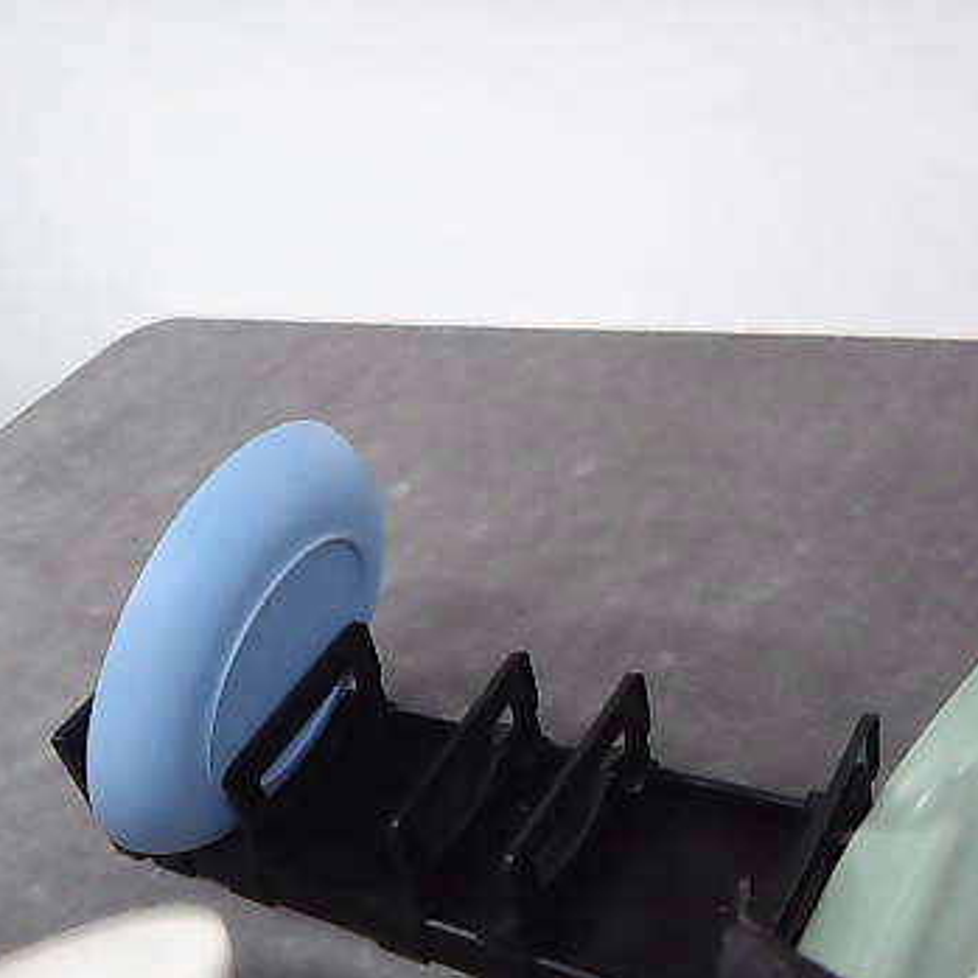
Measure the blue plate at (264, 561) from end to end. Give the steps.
Physical size ≈ 18.2 cm
Edges: (104, 824), (349, 449)
Apparent size = √((349 − 104)² + (824 − 449)²) = 448 px
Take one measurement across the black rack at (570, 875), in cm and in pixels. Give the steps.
Physical size ≈ 22.6 cm
Edges: (282, 706), (816, 901)
Apparent size = √((816 − 282)² + (901 − 706)²) = 568 px
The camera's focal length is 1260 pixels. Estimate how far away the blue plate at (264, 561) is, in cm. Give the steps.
Distance from the camera = focal length × physical size ÷ apparent size = 1260 × 18.2 ÷ 448 = 51.2 cm
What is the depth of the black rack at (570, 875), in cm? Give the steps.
Distance from the camera = focal length × physical size ÷ apparent size = 1260 × 22.6 ÷ 568 = 50.1 cm
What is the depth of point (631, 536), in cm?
68.2
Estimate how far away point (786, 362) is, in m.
0.761
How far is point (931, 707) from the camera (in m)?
0.531
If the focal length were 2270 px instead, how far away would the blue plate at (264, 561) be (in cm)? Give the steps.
Distance from the camera = focal length × physical size ÷ apparent size = 2270 × 18.2 ÷ 448 = 92.2 cm
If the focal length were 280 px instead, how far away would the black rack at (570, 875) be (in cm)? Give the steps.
Distance from the camera = focal length × physical size ÷ apparent size = 280 × 22.6 ÷ 568 = 11.1 cm
